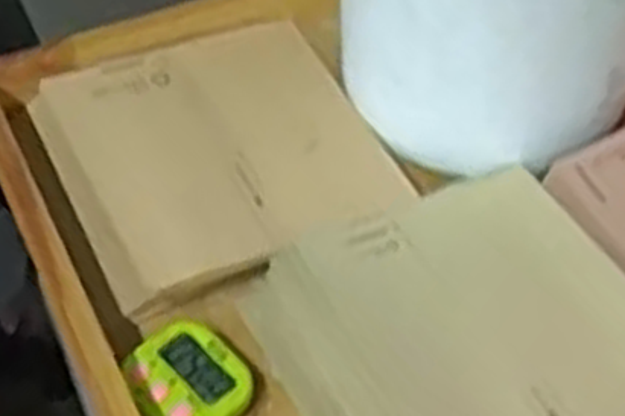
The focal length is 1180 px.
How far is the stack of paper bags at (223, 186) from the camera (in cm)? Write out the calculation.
Endpoints: (74, 211), (344, 93)
True span ≈ 18.2 cm
Span in the image = √((344 − 74)² + (211 − 93)²) = 295 px
Depth = focal length × true span ÷ span in the image = 1180 × 18.2 ÷ 295 = 72.8 cm
